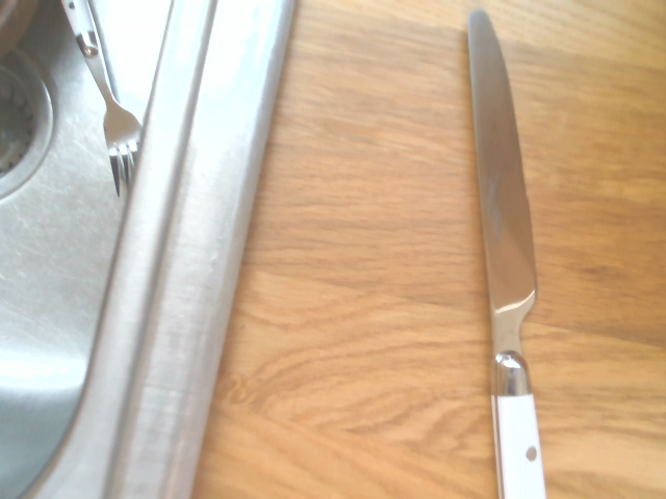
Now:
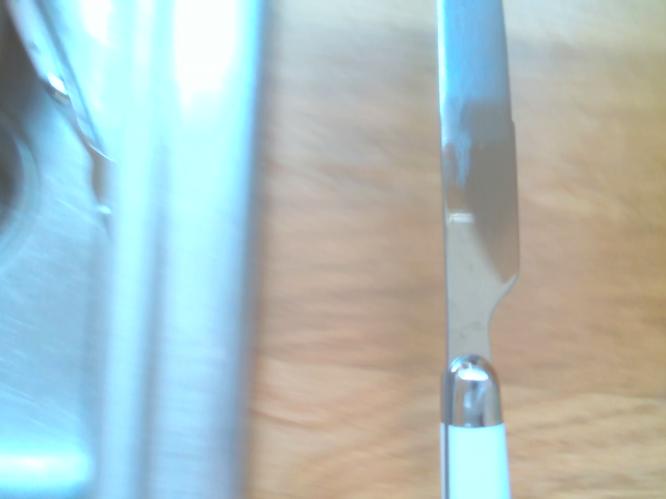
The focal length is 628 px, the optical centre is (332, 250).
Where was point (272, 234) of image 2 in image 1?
[272, 167]
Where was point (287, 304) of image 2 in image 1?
[278, 226]
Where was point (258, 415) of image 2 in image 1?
[240, 313]
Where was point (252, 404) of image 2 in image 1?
[240, 304]
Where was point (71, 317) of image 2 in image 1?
[72, 247]
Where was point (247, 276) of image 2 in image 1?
[248, 198]
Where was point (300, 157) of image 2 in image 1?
[302, 107]
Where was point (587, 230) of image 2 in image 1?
[526, 194]
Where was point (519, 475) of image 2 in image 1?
[449, 383]
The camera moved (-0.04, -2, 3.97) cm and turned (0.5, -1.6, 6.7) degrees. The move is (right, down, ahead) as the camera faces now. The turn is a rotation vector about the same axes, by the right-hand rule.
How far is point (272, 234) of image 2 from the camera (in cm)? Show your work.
In image 1: (272, 167)
Lens distortion: small
With the camera's turn undone = (272, 167) rotated by (-0.5, 1.6, -6.7) degrees = (281, 179)
Disparity in y = 179 - 234 = -55 px
Pixels from centre = 179 - 250 = -71 px
Depth = (focal length * move down - pixels from centre * move ahead) / disparity = (628 * (-2) - (-71) * 3.97) / (-55) = (-1256 - (-281.87)) / (-55) = -974.13 / (-55) = 17.7 cm
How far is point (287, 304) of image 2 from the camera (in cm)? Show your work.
In image 1: (278, 226)
Lens distortion: small
With the camera's turn undone = (278, 226) rotated by (-0.5, 1.6, -6.7) degrees = (293, 237)
Disparity in y = 237 - 304 = -67 px
Pixels from centre = 237 - 250 = -13 px
Depth = (focal length * move down - pixels from centre * move ahead) / disparity = (628 * (-2) - (-13) * 3.97) / (-67) = (-1256 - (-51.61)) / (-67) = -1204.39 / (-67) = 18.0 cm
